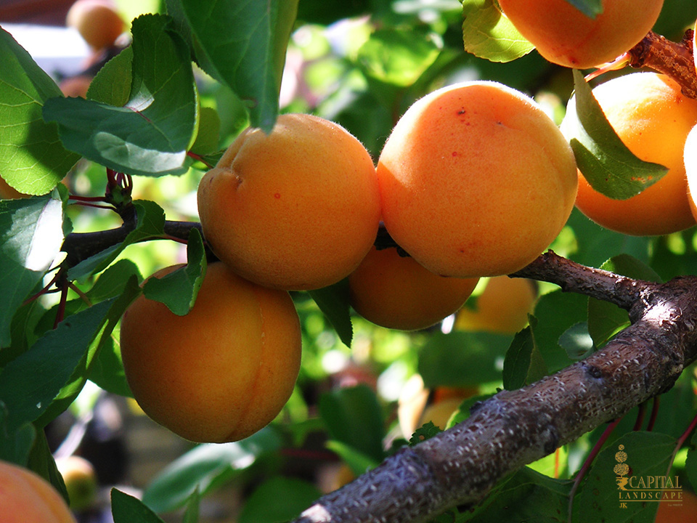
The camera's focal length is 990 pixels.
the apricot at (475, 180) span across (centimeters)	5
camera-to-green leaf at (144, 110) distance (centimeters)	24
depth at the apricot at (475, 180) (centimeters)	24
